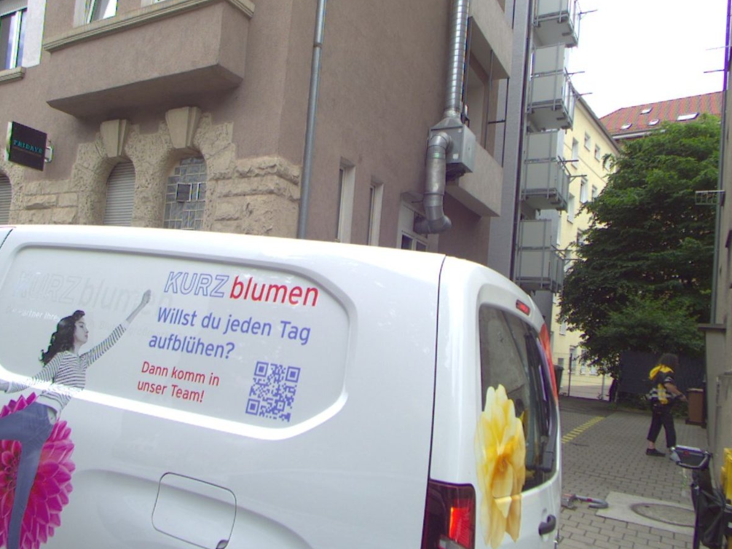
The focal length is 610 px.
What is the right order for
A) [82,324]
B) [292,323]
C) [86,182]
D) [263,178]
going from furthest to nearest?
[86,182] → [263,178] → [82,324] → [292,323]

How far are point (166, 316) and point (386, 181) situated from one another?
858 centimetres

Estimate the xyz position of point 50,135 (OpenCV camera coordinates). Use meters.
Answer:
(-5.36, -2.27, 10.01)

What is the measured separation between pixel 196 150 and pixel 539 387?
291 inches

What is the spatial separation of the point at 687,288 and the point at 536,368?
82.0 ft

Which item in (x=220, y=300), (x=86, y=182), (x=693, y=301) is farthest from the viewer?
(x=693, y=301)

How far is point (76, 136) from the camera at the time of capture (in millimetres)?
9692

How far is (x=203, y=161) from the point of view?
8.57 metres

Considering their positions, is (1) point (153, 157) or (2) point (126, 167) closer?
(1) point (153, 157)

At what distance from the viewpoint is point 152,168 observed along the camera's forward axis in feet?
28.6

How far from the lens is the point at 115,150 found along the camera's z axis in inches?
358

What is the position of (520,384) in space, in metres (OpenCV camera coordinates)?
(0.46, 0.32, 1.86)

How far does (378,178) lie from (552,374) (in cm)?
807

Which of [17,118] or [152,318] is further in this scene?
[17,118]

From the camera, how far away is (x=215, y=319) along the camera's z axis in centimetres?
182

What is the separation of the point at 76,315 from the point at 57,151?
9053mm

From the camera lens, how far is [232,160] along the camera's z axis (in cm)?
797

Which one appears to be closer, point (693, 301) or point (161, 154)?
point (161, 154)

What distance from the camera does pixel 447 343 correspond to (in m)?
1.39

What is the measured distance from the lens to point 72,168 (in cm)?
962

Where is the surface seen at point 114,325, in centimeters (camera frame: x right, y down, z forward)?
(-88, 17, 205)

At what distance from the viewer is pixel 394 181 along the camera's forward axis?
10.6 m

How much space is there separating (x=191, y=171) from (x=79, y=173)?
232cm
